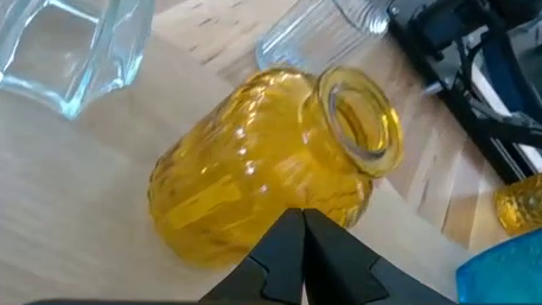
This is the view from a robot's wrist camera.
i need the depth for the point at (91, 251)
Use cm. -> 15 cm
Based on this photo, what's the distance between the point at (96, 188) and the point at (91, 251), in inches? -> 1 in
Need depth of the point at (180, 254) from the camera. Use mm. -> 159 mm
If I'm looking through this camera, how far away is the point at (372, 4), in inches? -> 10 in
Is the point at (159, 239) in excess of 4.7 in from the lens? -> yep
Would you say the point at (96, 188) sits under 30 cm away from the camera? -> yep
